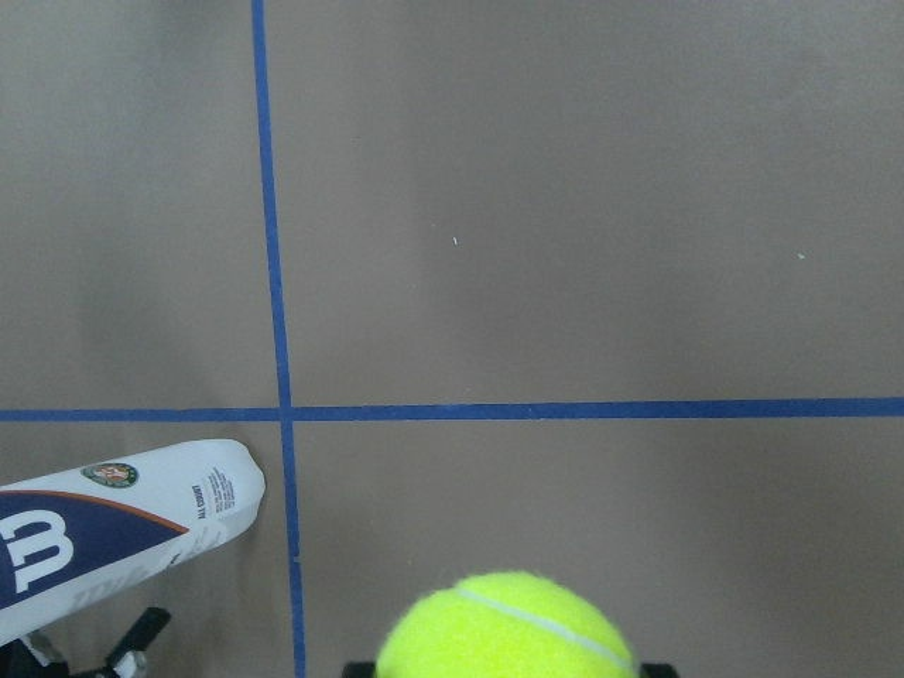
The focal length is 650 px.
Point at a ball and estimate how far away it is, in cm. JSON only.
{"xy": [503, 625], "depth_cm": 14.3}
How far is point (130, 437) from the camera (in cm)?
54.0
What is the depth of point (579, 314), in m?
0.403
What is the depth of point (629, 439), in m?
0.395
